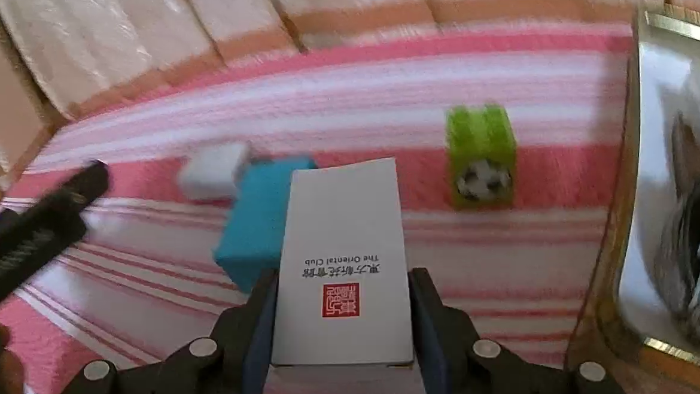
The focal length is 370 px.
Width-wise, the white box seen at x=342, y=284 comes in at 3.9 cm.
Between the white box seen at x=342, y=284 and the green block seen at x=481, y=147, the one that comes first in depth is the white box.
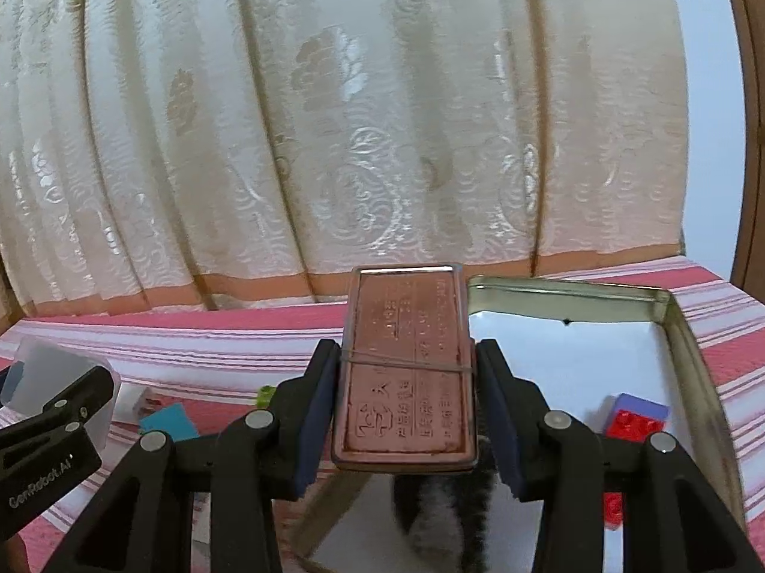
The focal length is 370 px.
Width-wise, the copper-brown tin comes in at 4.0 cm.
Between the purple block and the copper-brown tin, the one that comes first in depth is the copper-brown tin.
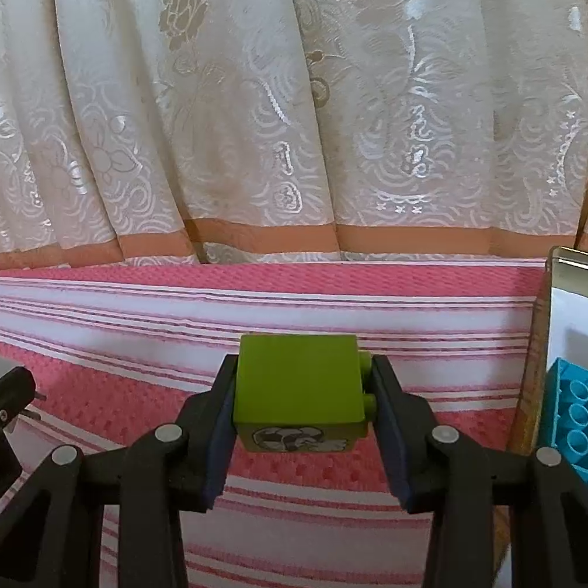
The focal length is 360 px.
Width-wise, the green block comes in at 3.8 cm.
